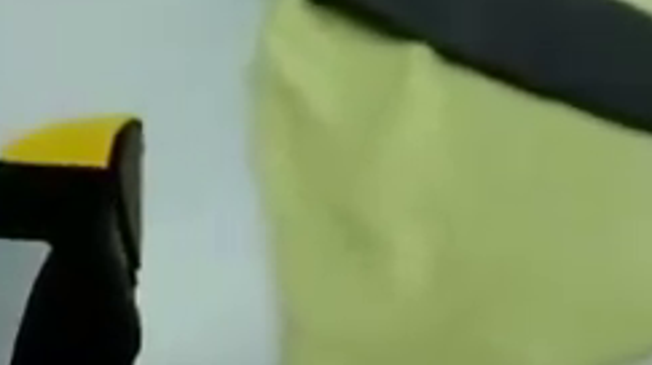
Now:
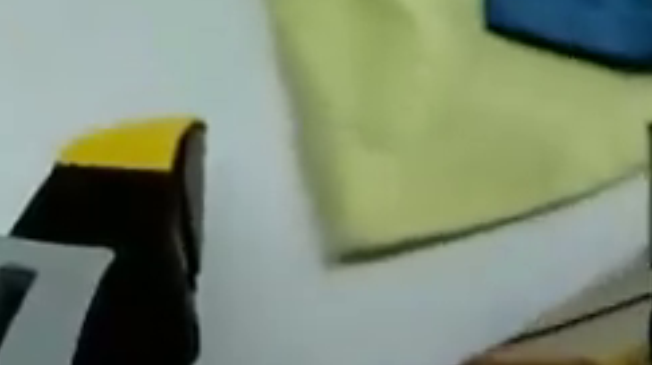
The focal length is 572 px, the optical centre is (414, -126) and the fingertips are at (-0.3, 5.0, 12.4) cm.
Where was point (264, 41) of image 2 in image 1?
[260, 267]
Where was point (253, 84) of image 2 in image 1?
[248, 298]
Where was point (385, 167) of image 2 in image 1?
out of view
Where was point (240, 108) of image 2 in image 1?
[233, 311]
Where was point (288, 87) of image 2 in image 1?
[276, 302]
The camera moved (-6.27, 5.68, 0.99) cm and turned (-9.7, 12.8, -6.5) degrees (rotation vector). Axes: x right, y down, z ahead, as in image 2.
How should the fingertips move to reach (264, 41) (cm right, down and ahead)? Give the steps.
In image 1: (260, 267)
Lens distortion: too large to triangulate
Estimated depth ≈ 15.8 cm
Right of the camera ≈ -4.4 cm
Down from the camera ≈ 4.9 cm
From the fingertips = (right, down, depth) - fingertips = (-4.4, 4.9, 15.8) - (-0.3, 5.0, 12.4) = (-4.1, -0.1, 3.4) cm
Between the fingers? no
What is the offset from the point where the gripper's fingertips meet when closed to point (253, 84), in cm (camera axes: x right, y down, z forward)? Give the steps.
In image 1: (248, 298)
Lens distortion: too large to triangulate
Estimated depth ≈ 14.5 cm
Right of the camera ≈ -4.4 cm
Down from the camera ≈ 5.7 cm
From the fingertips = (right, down, depth) - fingertips = (-4.4, 5.7, 14.5) - (-0.3, 5.0, 12.4) = (-4.1, 0.7, 2.1) cm
Between the fingers? no
